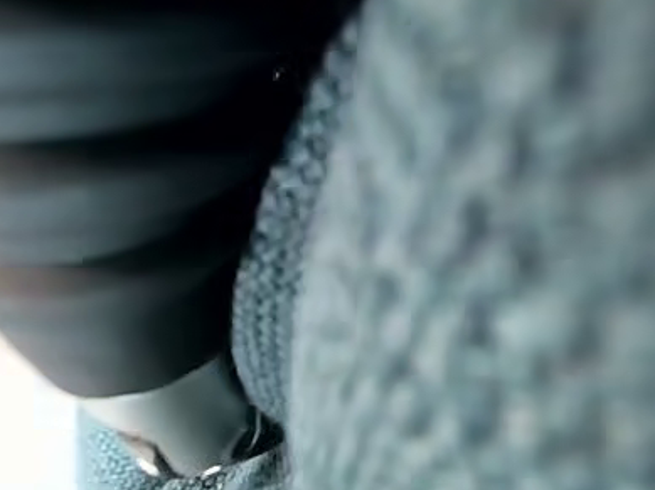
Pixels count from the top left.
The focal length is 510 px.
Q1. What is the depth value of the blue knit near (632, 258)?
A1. The camera is 1.3 in from the blue knit near (632, 258).

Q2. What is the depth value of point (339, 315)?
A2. The camera is 2.1 in from point (339, 315).

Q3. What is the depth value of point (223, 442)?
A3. The camera is 3.2 in from point (223, 442).

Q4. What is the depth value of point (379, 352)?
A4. The camera is 1.9 in from point (379, 352).

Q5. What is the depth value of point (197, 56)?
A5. The camera is 1.9 in from point (197, 56).

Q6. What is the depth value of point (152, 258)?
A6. The camera is 2.6 in from point (152, 258).

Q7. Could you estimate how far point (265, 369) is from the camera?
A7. Roughly 2.6 in from the viewpoint.

